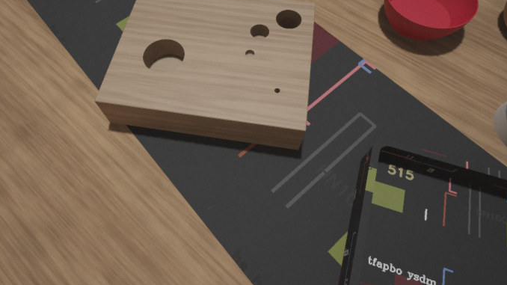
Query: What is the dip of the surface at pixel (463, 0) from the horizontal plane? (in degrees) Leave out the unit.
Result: 70
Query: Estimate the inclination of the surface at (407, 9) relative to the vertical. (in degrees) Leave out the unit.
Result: 90
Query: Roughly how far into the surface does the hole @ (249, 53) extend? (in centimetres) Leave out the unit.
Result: 0.4
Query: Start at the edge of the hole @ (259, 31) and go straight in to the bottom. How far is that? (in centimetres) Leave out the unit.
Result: 1.2
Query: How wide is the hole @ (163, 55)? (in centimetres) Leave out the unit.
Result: 3.5
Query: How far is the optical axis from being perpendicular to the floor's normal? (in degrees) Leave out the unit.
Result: 66
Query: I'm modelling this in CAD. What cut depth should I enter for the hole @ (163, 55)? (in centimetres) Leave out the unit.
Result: 2.0
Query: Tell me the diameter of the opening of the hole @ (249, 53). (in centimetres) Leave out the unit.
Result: 0.8
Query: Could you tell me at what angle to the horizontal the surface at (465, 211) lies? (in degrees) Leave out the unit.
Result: 0
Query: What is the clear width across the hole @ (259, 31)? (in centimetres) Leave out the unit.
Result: 1.6
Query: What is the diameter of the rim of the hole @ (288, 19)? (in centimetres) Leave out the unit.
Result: 2.3
